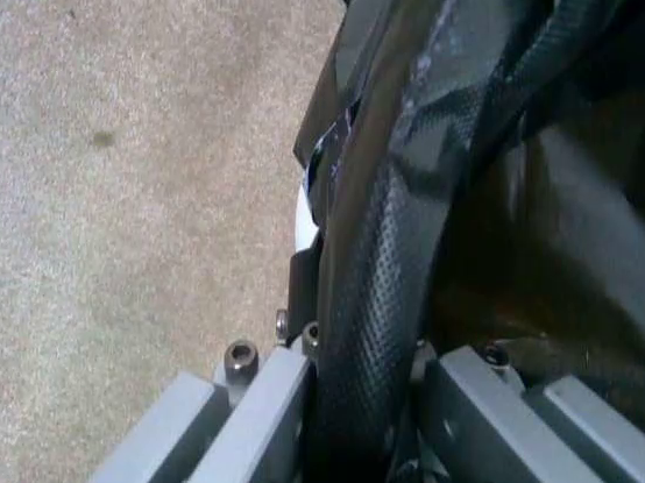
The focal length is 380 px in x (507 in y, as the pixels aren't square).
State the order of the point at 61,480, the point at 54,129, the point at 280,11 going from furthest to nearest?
the point at 280,11, the point at 61,480, the point at 54,129

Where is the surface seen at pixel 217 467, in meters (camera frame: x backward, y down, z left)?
(-0.061, 0.028, 0.017)

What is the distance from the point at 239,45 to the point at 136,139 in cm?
15.2

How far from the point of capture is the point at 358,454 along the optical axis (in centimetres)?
8.1

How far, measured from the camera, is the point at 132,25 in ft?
1.25

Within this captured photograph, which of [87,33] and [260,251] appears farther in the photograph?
[260,251]

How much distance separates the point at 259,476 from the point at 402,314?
0.118 feet

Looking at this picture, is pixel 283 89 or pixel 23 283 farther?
pixel 283 89

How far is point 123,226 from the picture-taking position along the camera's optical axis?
1.317 feet

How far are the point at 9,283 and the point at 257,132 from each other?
296mm

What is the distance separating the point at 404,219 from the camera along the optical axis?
7.6 cm

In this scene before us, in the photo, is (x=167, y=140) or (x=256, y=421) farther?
(x=167, y=140)

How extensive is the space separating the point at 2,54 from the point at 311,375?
39.2cm

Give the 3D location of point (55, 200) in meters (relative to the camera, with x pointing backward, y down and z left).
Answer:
(-0.358, -0.030, 0.265)

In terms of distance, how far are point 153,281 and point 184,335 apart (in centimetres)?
6.9

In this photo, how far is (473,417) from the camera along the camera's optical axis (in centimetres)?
7.5

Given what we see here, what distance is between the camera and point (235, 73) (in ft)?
1.51

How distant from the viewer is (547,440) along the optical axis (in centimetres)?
6.7

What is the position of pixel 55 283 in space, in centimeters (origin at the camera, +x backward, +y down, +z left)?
(-36.7, 3.2, 27.2)

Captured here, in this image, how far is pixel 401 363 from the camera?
0.257ft

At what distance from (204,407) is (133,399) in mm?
427

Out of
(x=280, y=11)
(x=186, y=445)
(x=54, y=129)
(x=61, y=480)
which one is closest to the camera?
(x=186, y=445)

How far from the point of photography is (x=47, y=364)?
371mm
